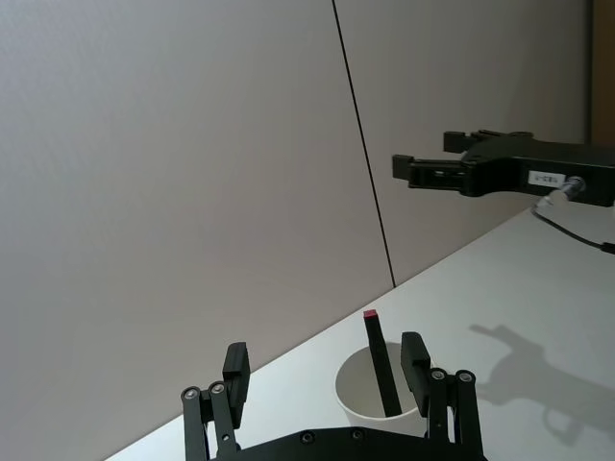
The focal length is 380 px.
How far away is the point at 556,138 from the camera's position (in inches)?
30.92

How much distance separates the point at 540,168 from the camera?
245mm

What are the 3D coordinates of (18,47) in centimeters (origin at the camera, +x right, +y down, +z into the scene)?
(-26.4, -16.1, 34.1)

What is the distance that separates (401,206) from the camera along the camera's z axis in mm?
608

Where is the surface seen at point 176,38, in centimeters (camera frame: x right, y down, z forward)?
(-14.3, -20.1, 40.5)

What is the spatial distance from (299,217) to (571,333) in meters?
0.37

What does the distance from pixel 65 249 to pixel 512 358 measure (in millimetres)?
515

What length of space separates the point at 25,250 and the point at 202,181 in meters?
0.19

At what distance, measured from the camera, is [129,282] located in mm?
428

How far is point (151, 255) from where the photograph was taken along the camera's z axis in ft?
1.43

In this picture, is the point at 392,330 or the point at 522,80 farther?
the point at 522,80

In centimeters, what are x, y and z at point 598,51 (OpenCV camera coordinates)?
(58.2, -35.0, 75.6)

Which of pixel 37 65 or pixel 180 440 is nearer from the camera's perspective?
pixel 37 65

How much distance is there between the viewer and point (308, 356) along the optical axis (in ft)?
1.73

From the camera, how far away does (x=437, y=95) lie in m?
0.60

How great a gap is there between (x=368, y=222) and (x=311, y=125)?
0.569 ft

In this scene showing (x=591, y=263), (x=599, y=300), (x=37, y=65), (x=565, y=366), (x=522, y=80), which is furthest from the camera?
(x=522, y=80)

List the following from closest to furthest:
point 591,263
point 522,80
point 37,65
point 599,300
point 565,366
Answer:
point 37,65 < point 565,366 < point 599,300 < point 591,263 < point 522,80

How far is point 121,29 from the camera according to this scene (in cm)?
37.9

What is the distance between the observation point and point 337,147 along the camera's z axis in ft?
1.74

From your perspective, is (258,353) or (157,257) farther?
(258,353)

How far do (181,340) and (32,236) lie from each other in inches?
7.92

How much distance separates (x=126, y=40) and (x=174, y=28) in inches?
2.04
